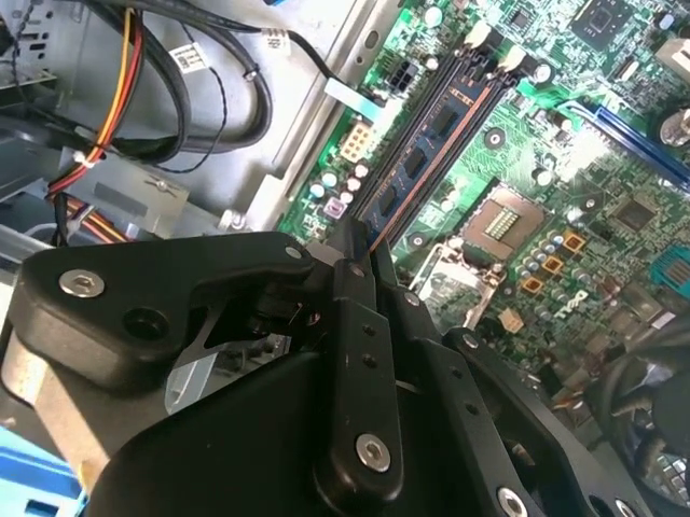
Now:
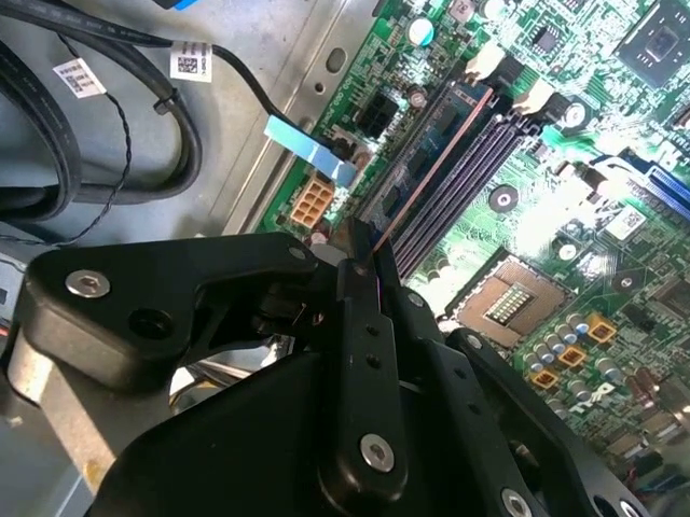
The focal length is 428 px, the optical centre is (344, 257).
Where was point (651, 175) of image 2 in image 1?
[599, 114]
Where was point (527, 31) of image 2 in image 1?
[507, 14]
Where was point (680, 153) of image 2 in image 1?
[621, 100]
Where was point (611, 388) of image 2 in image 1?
[586, 295]
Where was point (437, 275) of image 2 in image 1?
[447, 199]
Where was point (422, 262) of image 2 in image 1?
[434, 191]
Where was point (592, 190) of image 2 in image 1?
[559, 129]
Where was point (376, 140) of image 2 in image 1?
[402, 96]
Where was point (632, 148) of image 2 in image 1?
[586, 96]
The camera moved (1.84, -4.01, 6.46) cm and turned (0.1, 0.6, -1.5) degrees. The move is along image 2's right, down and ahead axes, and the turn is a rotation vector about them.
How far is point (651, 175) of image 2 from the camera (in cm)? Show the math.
Match in image 1: (599, 114)
Lens distortion: small
Corrected for the turn = (599, 114) rotated by (-0.1, -0.6, 1.5) degrees = (596, 122)
Parallax in x = 596 - 651 = -55 px
Pixels from centre = 596 - 344 = 252 px
Depth = (focal length * move right - pixels from centre * move ahead) / parallax = (428 * 1.84 - 252 * 6.46) / (-55) = (787.52 - 1627.92) / (-55) = -840.4 / (-55) = 15.3 cm
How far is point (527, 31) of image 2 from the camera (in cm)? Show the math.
Match in image 1: (507, 14)
Lens distortion: small
Corrected for the turn = (507, 14) rotated by (-0.1, -0.6, 1.5) degrees = (508, 20)
Parallax in x = 508 - 527 = -19 px
Pixels from centre = 508 - 344 = 164 px
Depth = (focal length * move right - pixels from centre * move ahead) / parallax = (428 * 1.84 - 164 * 6.46) / (-19) = (787.52 - 1059.44) / (-19) = -271.92 / (-19) = 14.3 cm
